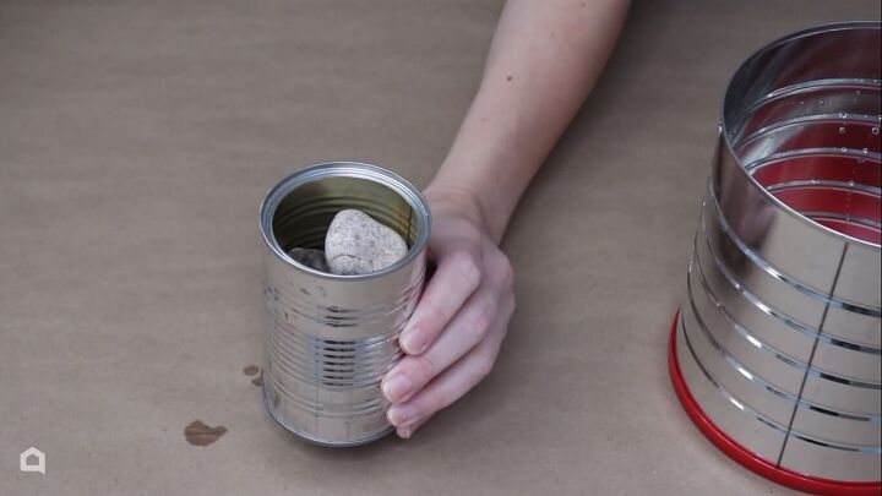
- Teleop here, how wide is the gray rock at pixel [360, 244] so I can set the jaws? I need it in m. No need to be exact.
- ~0.04 m
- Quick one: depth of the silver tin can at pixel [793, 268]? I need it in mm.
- ~824 mm
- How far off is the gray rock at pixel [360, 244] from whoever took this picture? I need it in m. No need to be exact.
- ~0.83 m
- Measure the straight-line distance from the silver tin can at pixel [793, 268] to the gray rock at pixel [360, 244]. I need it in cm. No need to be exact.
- ~19 cm
